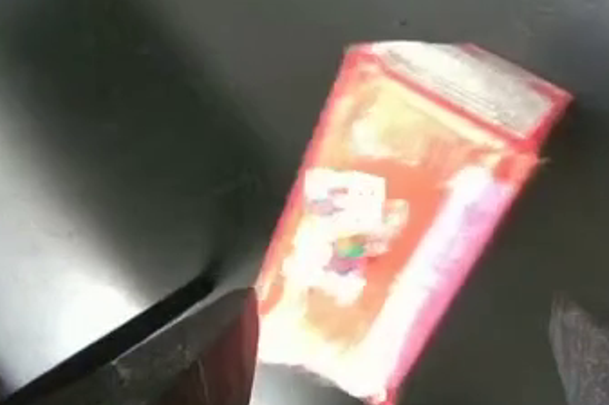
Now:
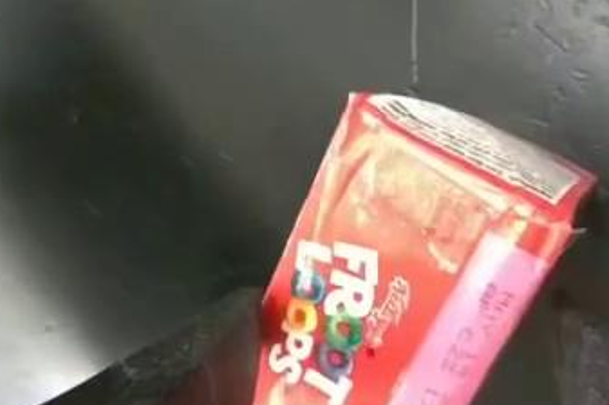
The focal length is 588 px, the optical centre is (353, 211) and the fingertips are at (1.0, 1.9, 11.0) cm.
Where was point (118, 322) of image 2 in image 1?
[140, 228]
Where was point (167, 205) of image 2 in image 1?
[179, 123]
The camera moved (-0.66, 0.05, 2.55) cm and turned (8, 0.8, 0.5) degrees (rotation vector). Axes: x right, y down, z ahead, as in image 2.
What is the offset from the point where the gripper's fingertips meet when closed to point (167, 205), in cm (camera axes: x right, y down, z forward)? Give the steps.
Match in image 1: (179, 123)
Lens distortion: small
Corrected for the turn = (179, 123) rotated by (-8, -0.8, -0.5) degrees = (172, 207)
Parallax in x = 172 − 167 = 5 px, too small to triangulate
Depth by eye ≈ 24.8 cm
Right of the camera = (x − centre x) × depth / focal length = (167 − 353) × 24.8 / 588 = -7.8 cm
Down from the camera = (y − centre y) × depth / focal length = (205 − 211) × 24.8 / 588 = -0.3 cm
From the fingertips = (right, down, depth) − fingertips = (-7.8, -0.3, 24.8) − (1.0, 1.9, 11.0) = (-8.8, -2.2, 13.8) cm
Would the fingertips close on that exact spot? no
